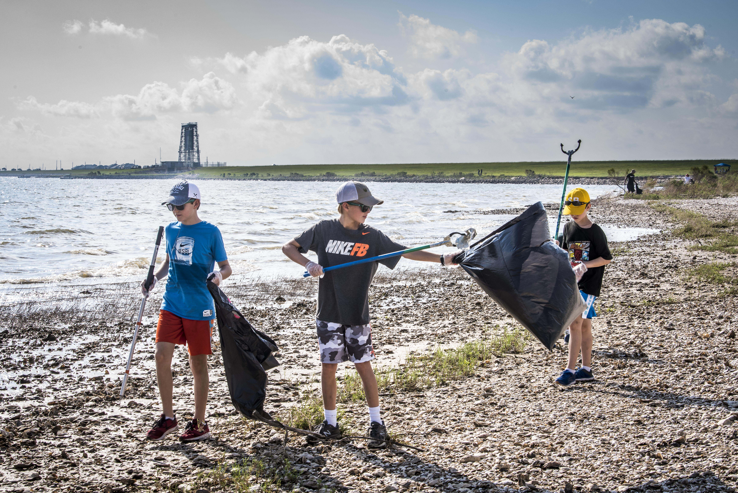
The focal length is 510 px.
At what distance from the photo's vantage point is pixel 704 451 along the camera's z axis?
132 inches

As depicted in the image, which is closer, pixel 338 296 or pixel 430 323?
pixel 338 296

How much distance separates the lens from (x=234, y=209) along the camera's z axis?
38.1 meters

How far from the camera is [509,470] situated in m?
3.34

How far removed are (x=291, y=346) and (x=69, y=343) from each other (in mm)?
3096

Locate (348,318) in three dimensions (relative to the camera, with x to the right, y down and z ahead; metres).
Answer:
(-0.15, 0.53, 3.72)

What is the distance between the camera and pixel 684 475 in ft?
10.2

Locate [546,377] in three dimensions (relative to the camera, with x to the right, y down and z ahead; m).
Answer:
(1.77, 1.31, 5.07)

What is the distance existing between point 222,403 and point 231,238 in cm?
1711

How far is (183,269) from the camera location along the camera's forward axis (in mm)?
3938

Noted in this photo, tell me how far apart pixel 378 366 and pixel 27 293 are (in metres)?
8.58

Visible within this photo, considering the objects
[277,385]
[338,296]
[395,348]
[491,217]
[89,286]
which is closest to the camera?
[338,296]

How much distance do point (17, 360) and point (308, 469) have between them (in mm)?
4838

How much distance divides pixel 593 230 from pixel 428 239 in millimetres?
15303

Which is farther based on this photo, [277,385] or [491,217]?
[491,217]

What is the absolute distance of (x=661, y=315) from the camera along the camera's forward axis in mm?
7172

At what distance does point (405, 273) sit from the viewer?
13203mm

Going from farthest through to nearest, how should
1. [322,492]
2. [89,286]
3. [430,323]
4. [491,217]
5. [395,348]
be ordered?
[491,217] → [89,286] → [430,323] → [395,348] → [322,492]

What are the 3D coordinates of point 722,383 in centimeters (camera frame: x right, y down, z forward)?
(316, 123, 453)

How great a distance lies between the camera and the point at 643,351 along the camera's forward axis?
5637 mm

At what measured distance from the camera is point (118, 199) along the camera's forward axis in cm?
5225

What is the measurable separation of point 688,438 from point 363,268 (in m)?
2.59

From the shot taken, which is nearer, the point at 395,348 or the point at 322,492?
the point at 322,492
